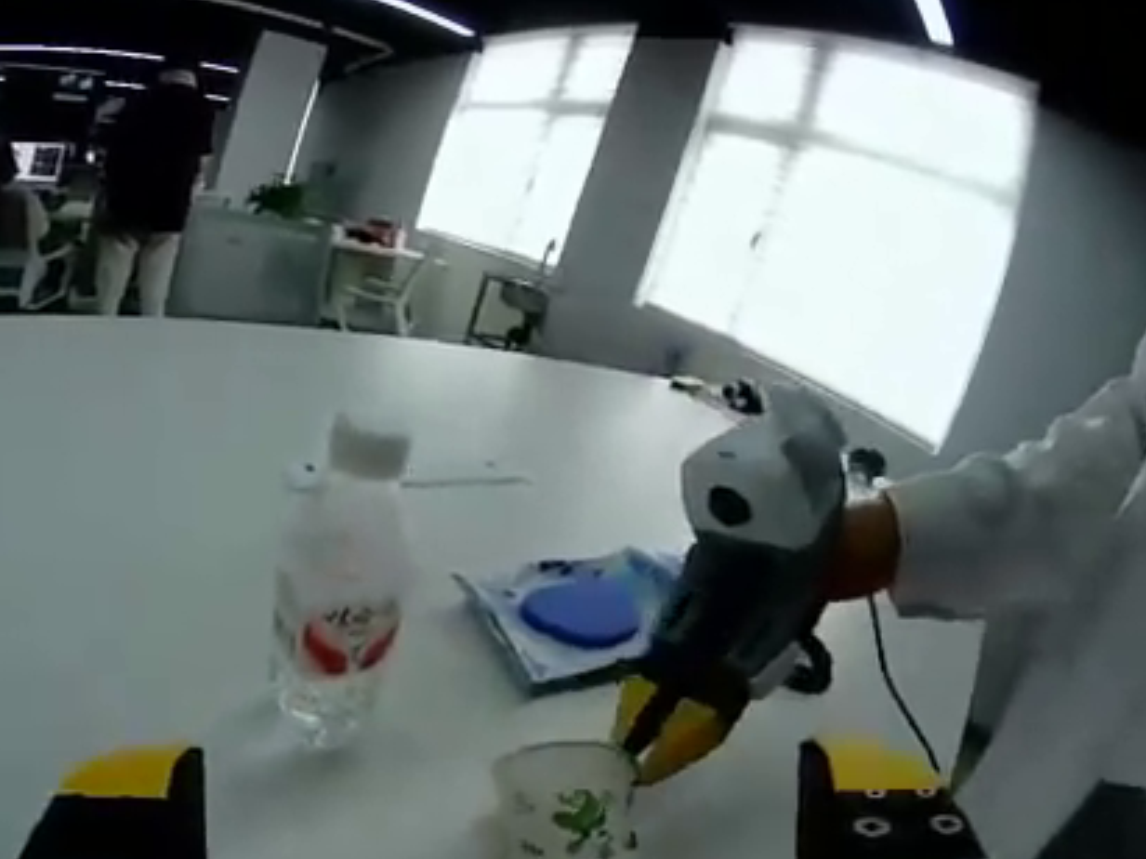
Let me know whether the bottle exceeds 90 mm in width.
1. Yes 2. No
2
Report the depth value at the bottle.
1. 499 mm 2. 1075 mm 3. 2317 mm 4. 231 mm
4
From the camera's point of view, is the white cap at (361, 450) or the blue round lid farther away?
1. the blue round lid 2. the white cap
1
